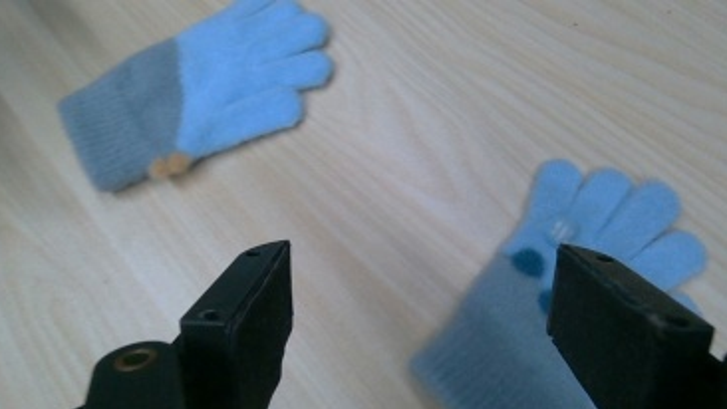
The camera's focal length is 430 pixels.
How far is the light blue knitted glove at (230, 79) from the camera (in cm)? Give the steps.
Physical span ≈ 13.6 cm
Endpoints: (78, 156), (327, 32)
Apparent span = √((327 - 78)² + (156 - 32)²) = 278 px
Distance from the camera = focal length × physical span / apparent span = 430 × 13.6 / 278 = 21.0 cm
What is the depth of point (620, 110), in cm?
20.5
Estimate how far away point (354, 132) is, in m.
0.213
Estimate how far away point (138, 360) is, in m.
0.064
